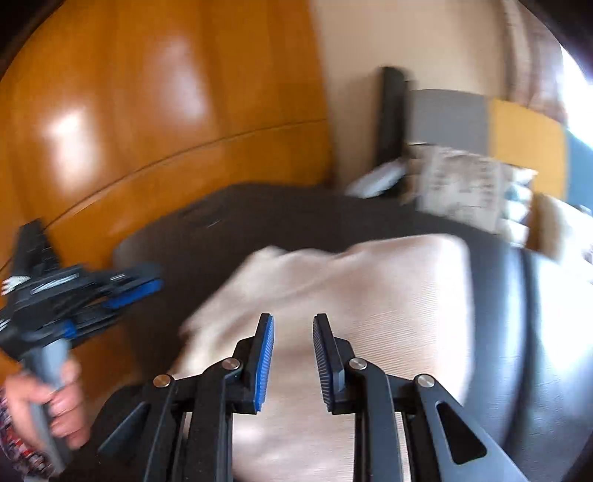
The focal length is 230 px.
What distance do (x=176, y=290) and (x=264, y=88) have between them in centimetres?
91.8

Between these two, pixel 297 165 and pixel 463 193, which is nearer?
pixel 463 193

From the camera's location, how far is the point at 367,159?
1.181 meters

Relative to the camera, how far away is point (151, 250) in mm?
453

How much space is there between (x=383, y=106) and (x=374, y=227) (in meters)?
0.804

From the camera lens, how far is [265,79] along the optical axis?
2.512 ft

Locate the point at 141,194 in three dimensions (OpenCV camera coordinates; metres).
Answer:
(-0.486, -0.209, 0.597)

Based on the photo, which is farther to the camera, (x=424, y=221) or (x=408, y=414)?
(x=424, y=221)

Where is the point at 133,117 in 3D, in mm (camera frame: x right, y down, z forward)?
(-492, -438, 475)

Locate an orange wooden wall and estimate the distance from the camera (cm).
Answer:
(148, 93), 47.1 cm

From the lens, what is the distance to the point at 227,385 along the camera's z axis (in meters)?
0.067

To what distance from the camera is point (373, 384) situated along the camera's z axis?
0.209 ft

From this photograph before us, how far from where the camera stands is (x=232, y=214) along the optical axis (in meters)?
0.524

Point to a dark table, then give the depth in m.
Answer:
(259, 219), 0.475 m

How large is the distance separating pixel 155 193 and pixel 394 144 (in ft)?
3.192

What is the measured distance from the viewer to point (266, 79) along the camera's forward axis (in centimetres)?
77.1

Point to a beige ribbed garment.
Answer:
(352, 304)

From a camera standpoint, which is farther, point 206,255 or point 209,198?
point 209,198

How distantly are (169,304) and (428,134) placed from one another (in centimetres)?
98.7

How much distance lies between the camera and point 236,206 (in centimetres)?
56.5
